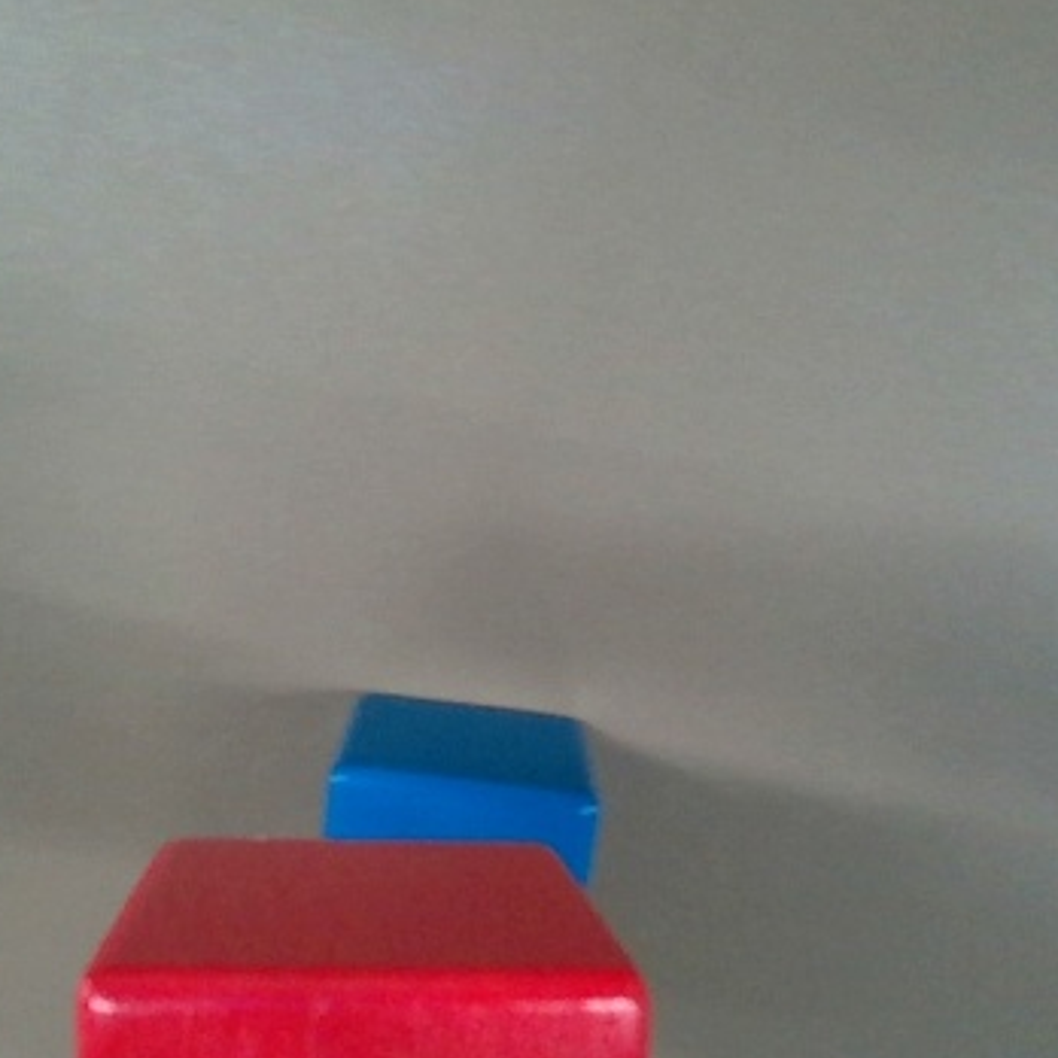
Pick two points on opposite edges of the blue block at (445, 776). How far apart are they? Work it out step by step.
Actual size ≈ 5.0 cm
Opposite edges: (334, 757), (601, 805)
Apparent size = √((601 − 334)² + (805 − 757)²) = 271 px
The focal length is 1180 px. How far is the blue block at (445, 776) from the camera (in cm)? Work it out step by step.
Distance = focal length × actual size / apparent size = 1180 × 5.0 / 271 = 21.8 cm
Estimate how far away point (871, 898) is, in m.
0.26
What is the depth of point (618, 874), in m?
0.27
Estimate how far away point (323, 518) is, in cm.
24.7
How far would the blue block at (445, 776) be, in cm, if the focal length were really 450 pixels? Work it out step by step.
Distance = focal length × actual size / apparent size = 450 × 5.0 / 271 = 8.3 cm
